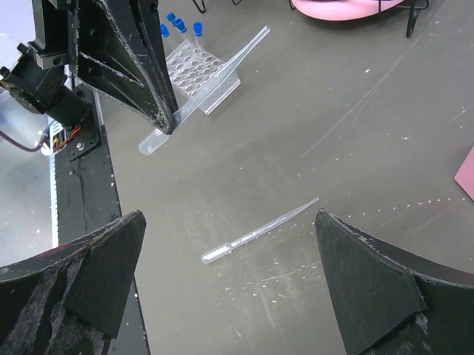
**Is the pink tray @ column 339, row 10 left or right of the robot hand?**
I'm going with right.

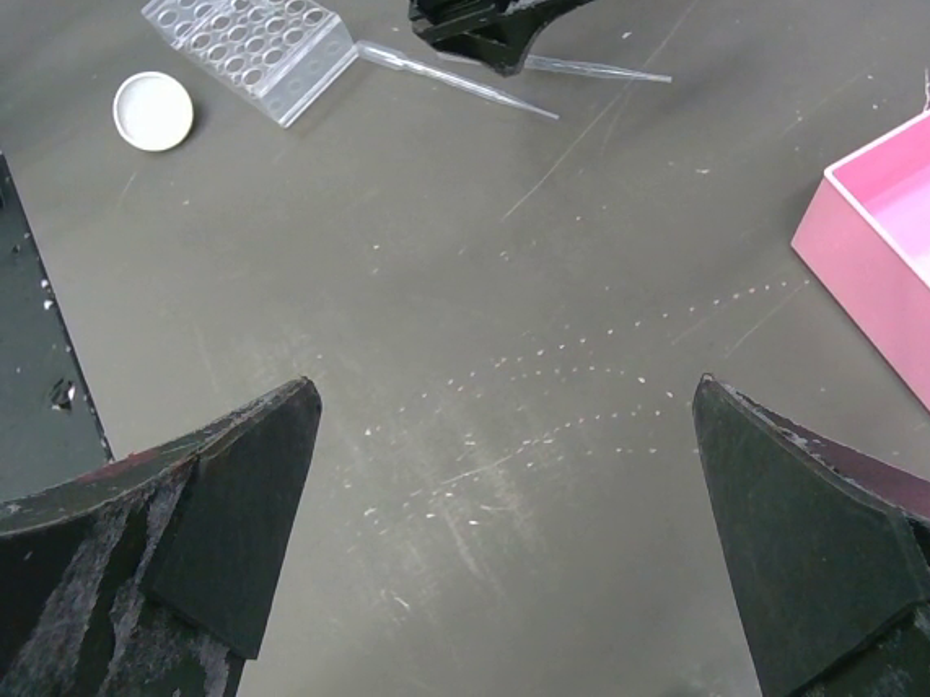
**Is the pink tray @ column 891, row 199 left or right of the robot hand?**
I'm going with right.

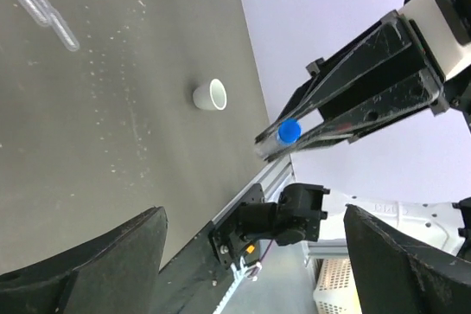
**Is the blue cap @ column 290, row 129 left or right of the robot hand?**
I'm going with right.

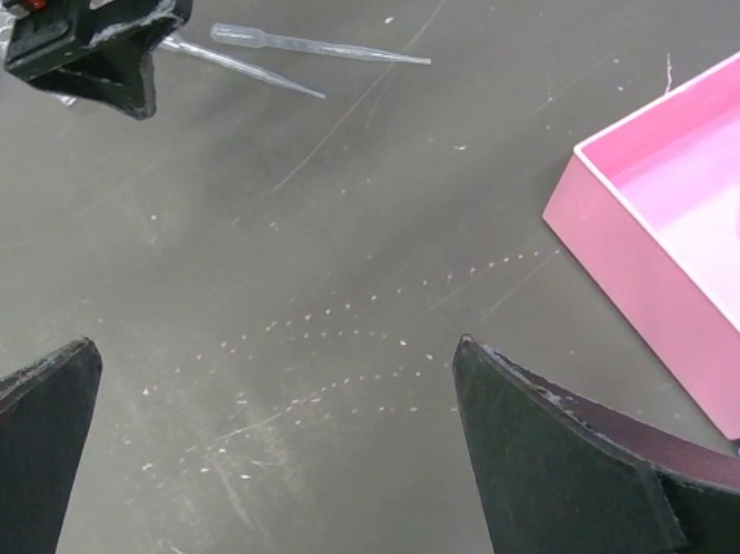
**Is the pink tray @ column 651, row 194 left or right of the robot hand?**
I'm going with right.

